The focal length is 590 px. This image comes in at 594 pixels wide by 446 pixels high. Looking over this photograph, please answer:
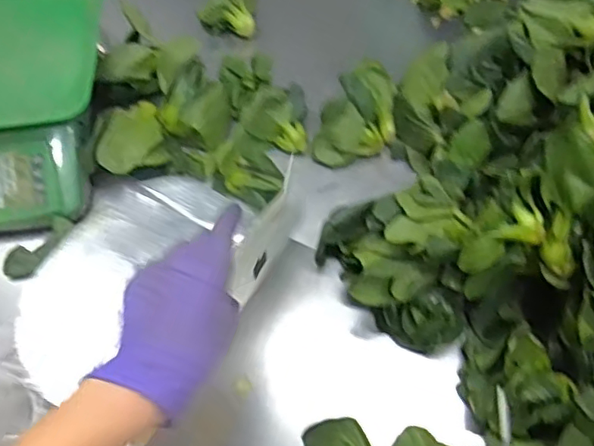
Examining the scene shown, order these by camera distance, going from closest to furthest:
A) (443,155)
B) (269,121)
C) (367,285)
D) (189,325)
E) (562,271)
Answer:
(189,325)
(562,271)
(367,285)
(443,155)
(269,121)

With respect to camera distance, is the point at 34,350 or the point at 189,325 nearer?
the point at 189,325

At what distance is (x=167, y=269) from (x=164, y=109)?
1.129 feet

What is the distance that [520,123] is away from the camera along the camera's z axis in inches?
22.70

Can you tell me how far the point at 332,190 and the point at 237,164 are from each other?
0.386 feet

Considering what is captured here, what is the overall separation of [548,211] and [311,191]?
0.280 meters

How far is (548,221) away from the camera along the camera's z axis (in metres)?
0.501

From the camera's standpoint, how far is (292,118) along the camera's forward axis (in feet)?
2.311

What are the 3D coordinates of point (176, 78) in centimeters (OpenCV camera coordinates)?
(-14.4, -17.3, 70.4)

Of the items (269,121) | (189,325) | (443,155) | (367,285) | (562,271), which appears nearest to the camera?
(189,325)

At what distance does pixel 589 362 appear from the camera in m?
0.521

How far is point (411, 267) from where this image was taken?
56.4 cm

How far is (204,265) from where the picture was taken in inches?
16.77

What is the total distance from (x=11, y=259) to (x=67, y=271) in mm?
109

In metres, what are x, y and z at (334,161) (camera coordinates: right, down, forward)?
(0.045, -0.073, 0.702)

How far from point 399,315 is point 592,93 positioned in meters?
0.266

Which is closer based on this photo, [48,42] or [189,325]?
[189,325]

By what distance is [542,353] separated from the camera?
1.829 ft

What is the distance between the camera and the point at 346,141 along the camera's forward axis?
0.690 m

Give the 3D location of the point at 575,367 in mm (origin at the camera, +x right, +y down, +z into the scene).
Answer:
(260, 135, 548)

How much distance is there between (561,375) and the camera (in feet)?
1.749

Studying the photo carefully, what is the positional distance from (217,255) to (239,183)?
0.839ft

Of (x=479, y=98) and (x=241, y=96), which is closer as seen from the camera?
(x=479, y=98)
